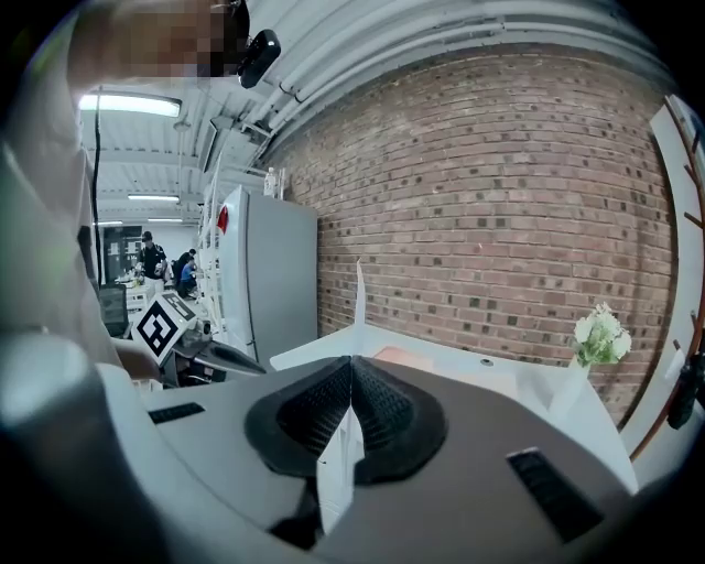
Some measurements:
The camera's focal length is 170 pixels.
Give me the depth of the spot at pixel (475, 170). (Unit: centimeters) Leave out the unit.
58.4
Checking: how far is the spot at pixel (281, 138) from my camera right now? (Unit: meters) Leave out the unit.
1.614
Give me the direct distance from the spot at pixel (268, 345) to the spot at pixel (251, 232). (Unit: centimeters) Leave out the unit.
65.4
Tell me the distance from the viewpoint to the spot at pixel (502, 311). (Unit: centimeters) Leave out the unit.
56.8
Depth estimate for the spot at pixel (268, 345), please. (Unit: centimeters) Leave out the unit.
89.1
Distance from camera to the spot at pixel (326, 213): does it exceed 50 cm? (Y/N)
Y.
